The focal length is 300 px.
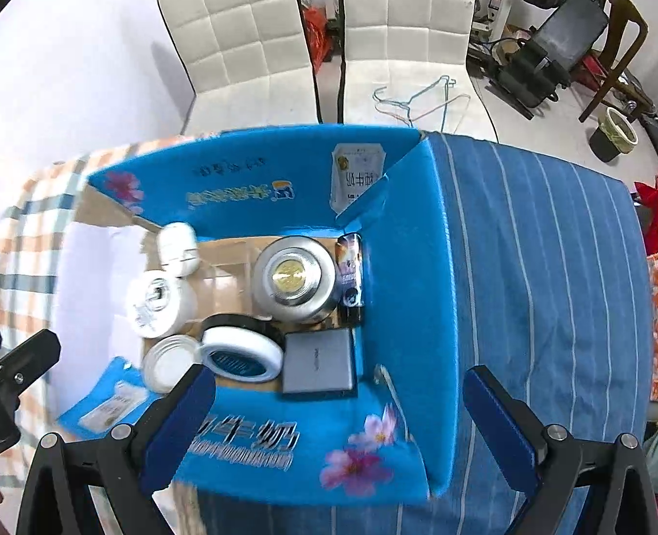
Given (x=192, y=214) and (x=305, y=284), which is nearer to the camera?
(x=305, y=284)

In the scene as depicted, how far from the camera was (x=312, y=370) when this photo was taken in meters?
0.223

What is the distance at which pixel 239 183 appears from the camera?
0.248 metres

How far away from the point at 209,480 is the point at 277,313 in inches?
5.39

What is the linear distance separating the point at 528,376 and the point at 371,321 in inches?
7.12

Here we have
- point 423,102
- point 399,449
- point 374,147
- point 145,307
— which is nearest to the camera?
point 399,449

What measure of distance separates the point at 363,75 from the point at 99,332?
0.888 metres

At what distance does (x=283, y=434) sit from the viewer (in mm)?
205

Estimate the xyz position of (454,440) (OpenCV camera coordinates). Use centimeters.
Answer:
(7.4, 10.2, 14.4)

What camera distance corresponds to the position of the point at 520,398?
0.783 ft

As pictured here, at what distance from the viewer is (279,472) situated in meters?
0.163

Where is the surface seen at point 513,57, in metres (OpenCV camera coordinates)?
(0.914, -1.089, 1.019)

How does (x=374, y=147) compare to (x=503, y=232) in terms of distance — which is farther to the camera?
(x=503, y=232)

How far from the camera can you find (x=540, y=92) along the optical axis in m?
1.014

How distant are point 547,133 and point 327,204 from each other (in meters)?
1.581

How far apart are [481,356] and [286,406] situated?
18.8cm

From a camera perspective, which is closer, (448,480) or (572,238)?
(448,480)

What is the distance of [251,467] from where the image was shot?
0.549ft

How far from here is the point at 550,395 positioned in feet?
0.765

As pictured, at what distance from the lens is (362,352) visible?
0.845ft

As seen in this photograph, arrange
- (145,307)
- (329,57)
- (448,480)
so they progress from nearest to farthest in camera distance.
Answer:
1. (448,480)
2. (145,307)
3. (329,57)

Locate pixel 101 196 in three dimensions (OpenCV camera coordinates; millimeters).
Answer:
(-243, -78, 246)

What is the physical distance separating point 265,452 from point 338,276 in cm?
14.8
